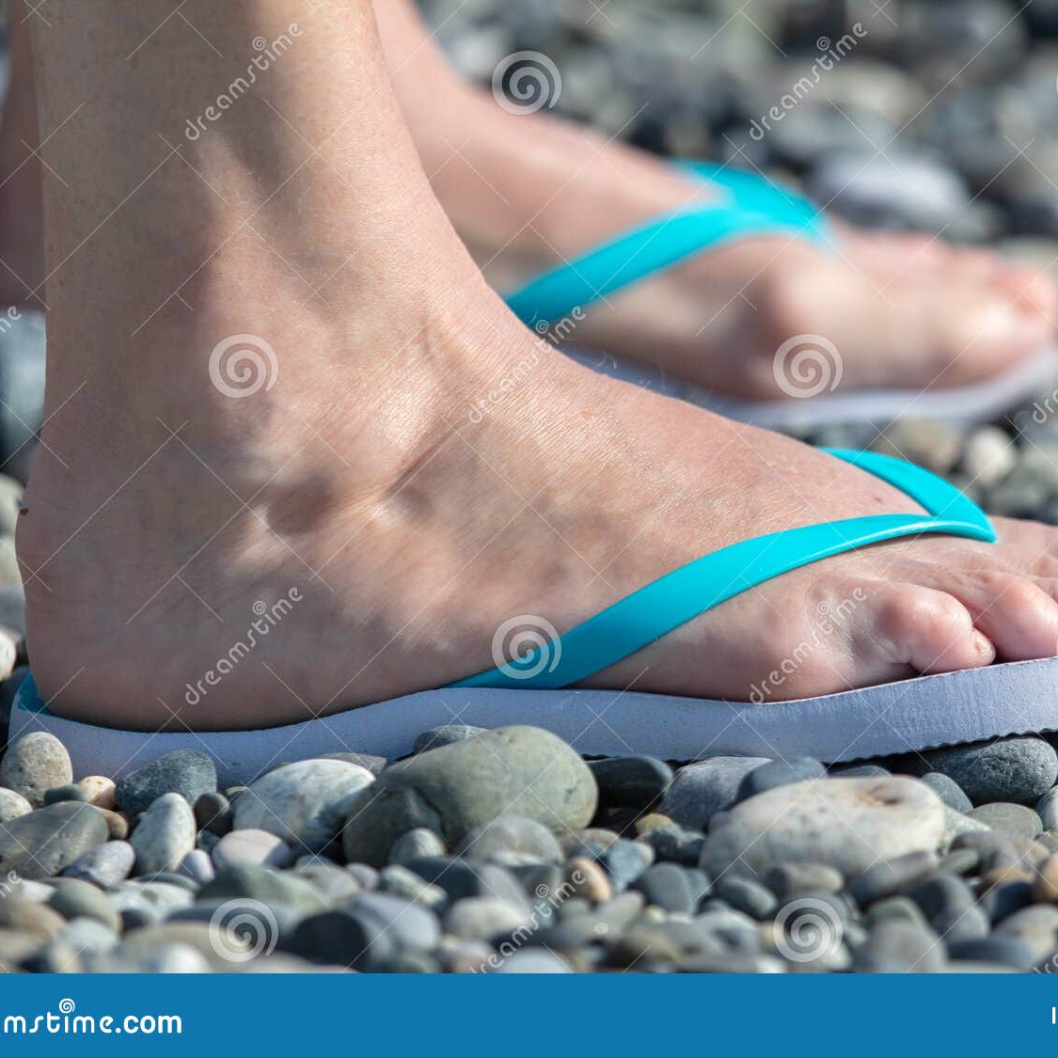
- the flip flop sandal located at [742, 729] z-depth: 50 cm
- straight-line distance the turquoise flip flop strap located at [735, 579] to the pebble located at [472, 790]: 8 cm
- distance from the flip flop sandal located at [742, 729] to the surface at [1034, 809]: 6 cm
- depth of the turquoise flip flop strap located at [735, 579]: 51 cm
